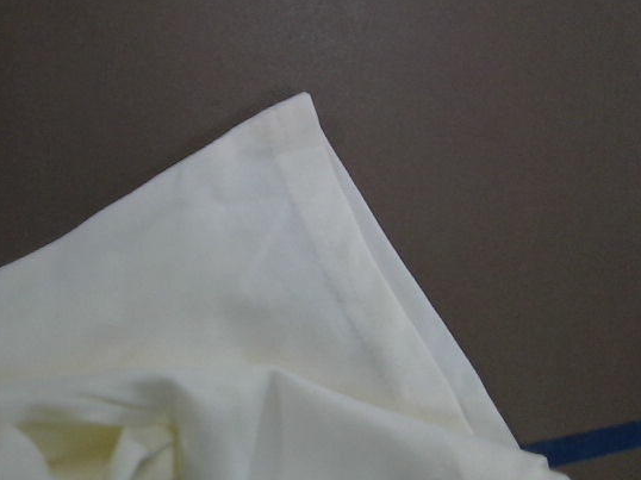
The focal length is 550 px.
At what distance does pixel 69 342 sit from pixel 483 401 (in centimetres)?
13.5

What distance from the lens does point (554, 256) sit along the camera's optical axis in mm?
214

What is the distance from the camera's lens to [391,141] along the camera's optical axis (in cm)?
20.3

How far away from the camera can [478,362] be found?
201 mm

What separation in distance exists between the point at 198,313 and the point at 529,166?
5.40 inches

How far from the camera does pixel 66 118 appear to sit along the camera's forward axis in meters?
0.176

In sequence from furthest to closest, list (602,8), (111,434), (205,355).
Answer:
(602,8), (205,355), (111,434)

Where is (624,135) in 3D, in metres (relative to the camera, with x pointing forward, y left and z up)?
(0.228, -0.124, 0.043)

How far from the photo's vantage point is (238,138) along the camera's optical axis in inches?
7.20

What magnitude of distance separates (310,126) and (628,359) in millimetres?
150

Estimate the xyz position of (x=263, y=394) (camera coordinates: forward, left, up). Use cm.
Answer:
(16.6, 1.7, -4.6)

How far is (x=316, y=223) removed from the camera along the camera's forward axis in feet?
0.615

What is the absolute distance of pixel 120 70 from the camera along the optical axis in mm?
182

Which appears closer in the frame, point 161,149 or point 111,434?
point 111,434

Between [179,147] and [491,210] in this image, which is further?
[491,210]

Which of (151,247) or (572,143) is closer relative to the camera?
(151,247)

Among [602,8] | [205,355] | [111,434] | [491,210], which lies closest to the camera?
[111,434]

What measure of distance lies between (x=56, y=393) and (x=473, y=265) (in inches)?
5.64

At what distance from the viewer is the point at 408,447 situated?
17.6 cm

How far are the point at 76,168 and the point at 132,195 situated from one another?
0.072ft

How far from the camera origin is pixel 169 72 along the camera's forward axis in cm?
18.6

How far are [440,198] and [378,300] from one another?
4.7 cm

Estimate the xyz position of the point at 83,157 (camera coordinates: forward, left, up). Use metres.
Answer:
(0.177, 0.077, 0.027)
